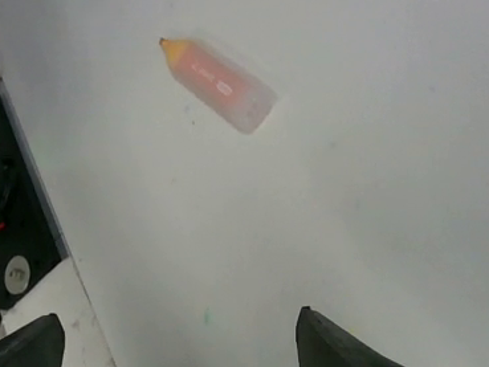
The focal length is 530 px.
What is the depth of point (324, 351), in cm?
11.8
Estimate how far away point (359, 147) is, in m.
0.267
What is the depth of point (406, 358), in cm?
23.9
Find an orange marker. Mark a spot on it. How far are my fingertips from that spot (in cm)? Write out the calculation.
Where the fingertips would meet: pixel (179, 323), depth ≈ 14.9 cm
Orange marker: pixel (235, 93), depth ≈ 30.4 cm
Ahead = object depth - fingertip depth = 30.4 - 14.9 = 15.5 cm
Right of the fingertips ≈ 2.7 cm
Down from the fingertips ≈ -11.3 cm
Total distance = sqrt(ahead^2 + right^2 + down^2) = sqrt(15.5^2 + 2.7^2 + (-11.3)^2) = 19.4 cm
